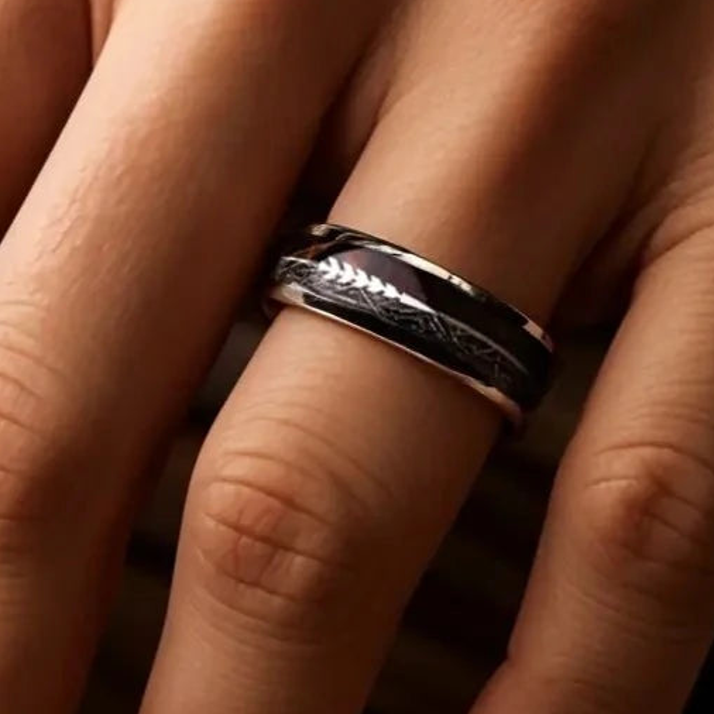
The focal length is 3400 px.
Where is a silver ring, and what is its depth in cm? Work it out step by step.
Position in the image: (416, 312)
Opposite edges: (285, 247), (549, 374)
Apparent span = √((549 - 285)² + (374 - 247)²) = 293 px
Real span ≈ 2.1 cm
Depth = focal length · real span / apparent span = 3400 · 2.1 / 293 = 24.4 cm
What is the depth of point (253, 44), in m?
0.248
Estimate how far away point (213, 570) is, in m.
0.242
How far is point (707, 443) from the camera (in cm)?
24.6
